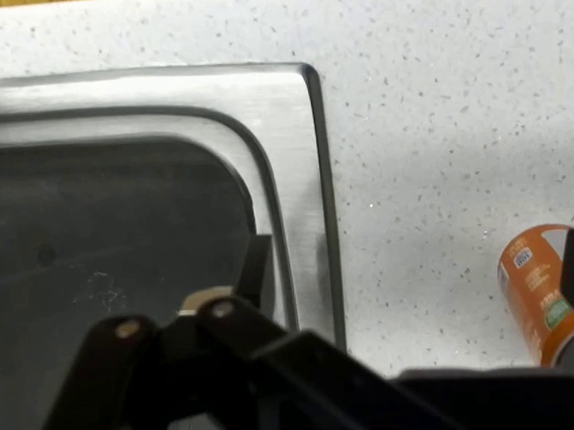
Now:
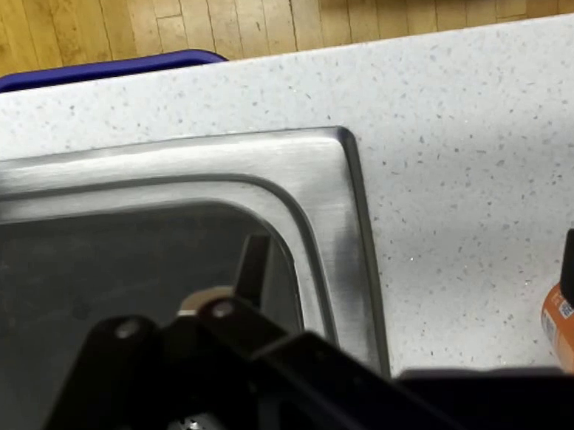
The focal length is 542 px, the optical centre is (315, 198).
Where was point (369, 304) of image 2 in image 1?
[326, 250]
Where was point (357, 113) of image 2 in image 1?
[322, 50]
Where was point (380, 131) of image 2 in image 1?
[344, 70]
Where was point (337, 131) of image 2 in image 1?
[301, 67]
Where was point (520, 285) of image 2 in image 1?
[478, 238]
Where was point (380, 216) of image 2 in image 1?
[340, 160]
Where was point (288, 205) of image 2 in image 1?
[249, 143]
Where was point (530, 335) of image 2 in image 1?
[486, 291]
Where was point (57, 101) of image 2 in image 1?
[18, 22]
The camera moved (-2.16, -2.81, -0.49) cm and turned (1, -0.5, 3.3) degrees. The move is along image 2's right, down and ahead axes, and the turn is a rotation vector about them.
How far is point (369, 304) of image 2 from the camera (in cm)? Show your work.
Same point in image 1: (326, 250)
Lens distortion: small
With the camera's turn undone = (326, 250) rotated by (-1, 0.5, -3.3) degrees = (334, 259)
Shift in y = 259 − 304 = -45 px
Pixels from centre = 259 − 198 = 61 px
Depth = (focal length × move down − pixels from centre × move ahead) ÷ shift = (542 × (-2.81) − 61 × (-0.49)) ÷ (-45) = (-1523.02 − (-29.89)) ÷ (-45) = -1493.13 ÷ (-45) = 33.2 cm
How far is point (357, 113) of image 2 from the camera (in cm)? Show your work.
Same point in image 1: (322, 50)
Lens distortion: small
With the camera's turn undone = (322, 50) rotated by (-1, 0.5, -3.3) degrees = (318, 60)
Shift in y = 60 − 113 = -53 px
Pixels from centre = 60 − 198 = -138 px
Depth = (focal length × move down − pixels from centre × move ahead) ÷ shift = (542 × (-2.81) − (-138) × (-0.49)) ÷ (-53) = (-1523.02 − 67.62) ÷ (-53) = -1590.64 ÷ (-53) = 30.0 cm
